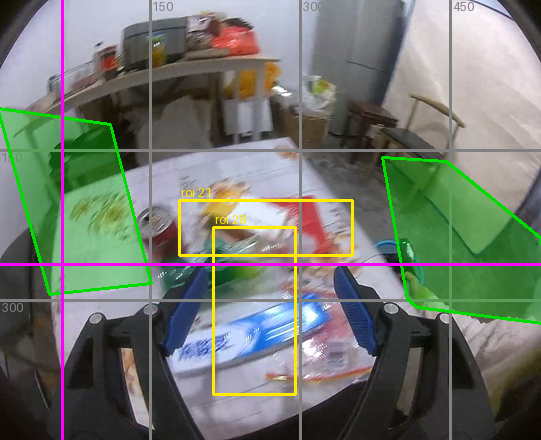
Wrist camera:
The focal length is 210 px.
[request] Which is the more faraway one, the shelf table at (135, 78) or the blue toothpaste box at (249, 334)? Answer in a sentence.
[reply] Of the shelf table at (135, 78) and the blue toothpaste box at (249, 334), the one with the larger depth is the shelf table.
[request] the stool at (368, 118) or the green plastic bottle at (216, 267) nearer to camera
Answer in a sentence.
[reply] Between the stool at (368, 118) and the green plastic bottle at (216, 267), the one more in the foreground is the green plastic bottle.
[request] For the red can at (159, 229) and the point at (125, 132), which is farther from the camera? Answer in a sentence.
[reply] Between the red can at (159, 229) and the point at (125, 132), the one lying at greater depth is the point at (125, 132).
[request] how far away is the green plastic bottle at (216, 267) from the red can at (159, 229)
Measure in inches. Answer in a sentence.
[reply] The estimated distance from the green plastic bottle at (216, 267) to the red can at (159, 229) is 3.6 inches.
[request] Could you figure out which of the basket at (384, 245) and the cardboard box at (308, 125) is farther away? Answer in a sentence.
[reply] Of the basket at (384, 245) and the cardboard box at (308, 125), the more remote from the camera is the cardboard box.
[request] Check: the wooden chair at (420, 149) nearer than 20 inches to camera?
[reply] No
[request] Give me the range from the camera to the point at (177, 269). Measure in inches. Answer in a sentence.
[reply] From the viewpoint of this photo, the point at (177, 269) is 9.0 inches away.
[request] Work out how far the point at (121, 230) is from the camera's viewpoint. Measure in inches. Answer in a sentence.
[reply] The z-distance from the camera to the point at (121, 230) is 13.4 inches.
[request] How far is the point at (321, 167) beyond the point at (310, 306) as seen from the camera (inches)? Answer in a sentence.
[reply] Seen from the camera, the point at (321, 167) lies further off than the point at (310, 306) by about 46.7 inches.
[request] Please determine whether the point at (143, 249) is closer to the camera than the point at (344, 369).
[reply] No
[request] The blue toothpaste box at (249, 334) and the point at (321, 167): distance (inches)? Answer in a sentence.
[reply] The real-world distance between the blue toothpaste box at (249, 334) and the point at (321, 167) is approximately 53.6 inches.
